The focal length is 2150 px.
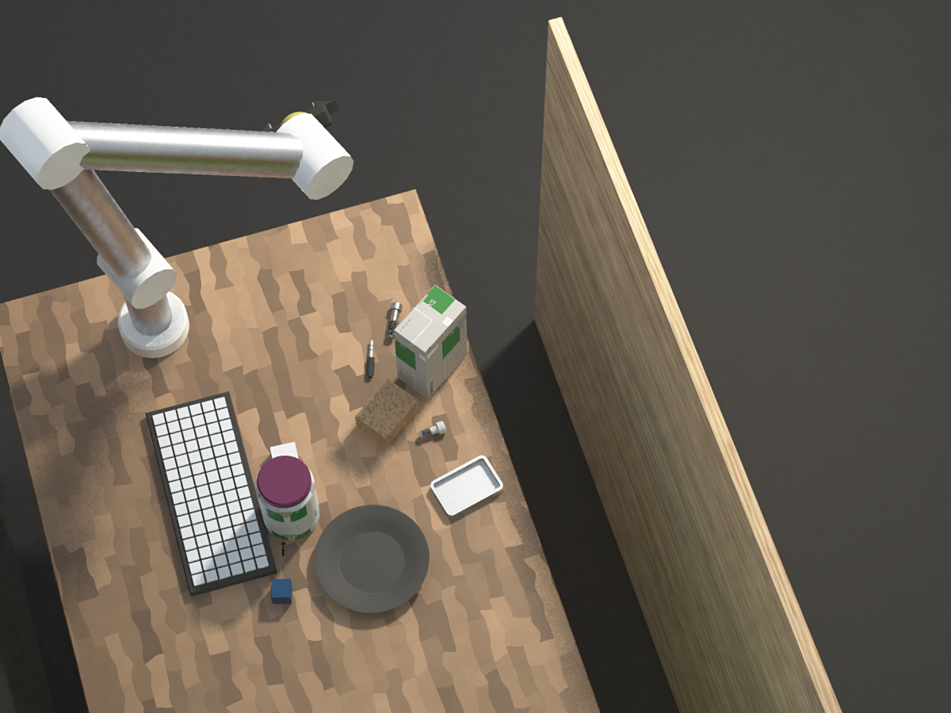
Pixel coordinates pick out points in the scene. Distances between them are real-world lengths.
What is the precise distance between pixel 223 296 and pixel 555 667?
78.6cm

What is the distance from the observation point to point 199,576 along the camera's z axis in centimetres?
312.8

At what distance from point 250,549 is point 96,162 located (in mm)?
673

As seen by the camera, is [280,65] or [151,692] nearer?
[151,692]

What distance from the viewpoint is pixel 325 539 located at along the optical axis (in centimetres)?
315.2

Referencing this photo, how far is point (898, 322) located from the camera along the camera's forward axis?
400.7 cm

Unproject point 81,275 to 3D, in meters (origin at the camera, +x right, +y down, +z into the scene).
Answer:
(-0.743, -0.153, 4.057)

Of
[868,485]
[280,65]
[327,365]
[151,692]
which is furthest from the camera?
[280,65]

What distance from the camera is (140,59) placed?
4.267m

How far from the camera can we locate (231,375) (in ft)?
10.786

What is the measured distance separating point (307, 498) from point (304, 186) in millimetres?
463

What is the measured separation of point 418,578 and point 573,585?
2.331ft

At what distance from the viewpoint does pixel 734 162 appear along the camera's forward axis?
4.159 m

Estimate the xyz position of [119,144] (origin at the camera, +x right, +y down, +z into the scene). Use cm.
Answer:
(-45.8, -27.3, 276.8)

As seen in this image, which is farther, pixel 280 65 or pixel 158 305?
pixel 280 65

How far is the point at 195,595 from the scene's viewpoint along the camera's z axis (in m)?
3.130

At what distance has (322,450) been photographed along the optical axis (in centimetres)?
323.2
